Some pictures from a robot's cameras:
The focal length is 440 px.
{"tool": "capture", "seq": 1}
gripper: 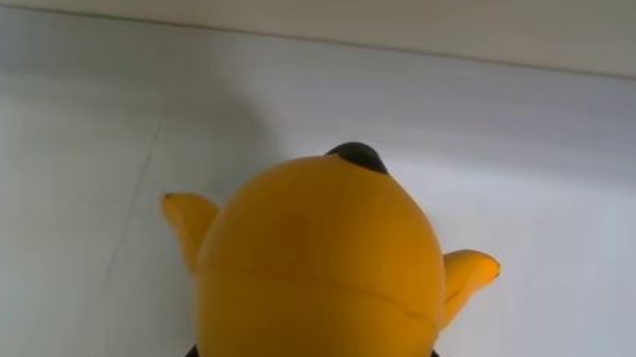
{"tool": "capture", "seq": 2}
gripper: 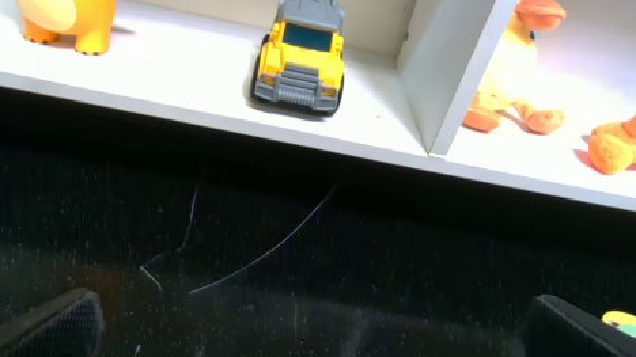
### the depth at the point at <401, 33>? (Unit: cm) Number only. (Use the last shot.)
44.6

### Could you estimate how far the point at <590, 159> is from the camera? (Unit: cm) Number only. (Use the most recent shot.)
34.9

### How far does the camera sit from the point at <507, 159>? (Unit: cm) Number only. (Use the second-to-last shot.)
19.6

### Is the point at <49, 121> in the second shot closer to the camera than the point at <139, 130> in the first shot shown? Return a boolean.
false

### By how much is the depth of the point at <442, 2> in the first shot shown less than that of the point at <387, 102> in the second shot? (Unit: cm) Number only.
17.2

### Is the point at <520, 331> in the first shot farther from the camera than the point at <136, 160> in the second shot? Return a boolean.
false

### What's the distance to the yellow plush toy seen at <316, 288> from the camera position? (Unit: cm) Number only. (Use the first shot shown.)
6.9

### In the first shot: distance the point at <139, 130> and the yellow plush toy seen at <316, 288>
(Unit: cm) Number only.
16.6

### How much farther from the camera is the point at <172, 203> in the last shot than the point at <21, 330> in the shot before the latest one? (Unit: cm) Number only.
18.0

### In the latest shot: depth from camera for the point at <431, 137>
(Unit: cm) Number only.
31.2

